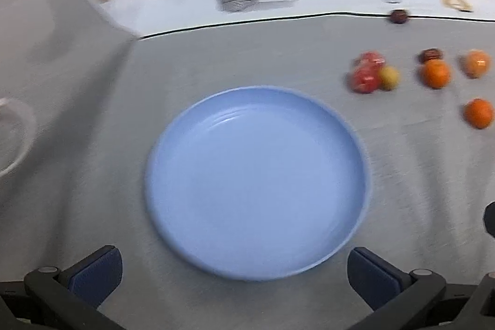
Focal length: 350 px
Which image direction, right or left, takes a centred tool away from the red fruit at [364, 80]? left
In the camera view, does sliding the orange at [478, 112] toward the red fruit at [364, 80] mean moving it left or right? left
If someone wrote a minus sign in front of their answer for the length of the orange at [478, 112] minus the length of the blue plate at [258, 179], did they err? no
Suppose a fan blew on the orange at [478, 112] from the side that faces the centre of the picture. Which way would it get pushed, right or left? right
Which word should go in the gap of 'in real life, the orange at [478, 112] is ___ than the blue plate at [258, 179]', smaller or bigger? smaller
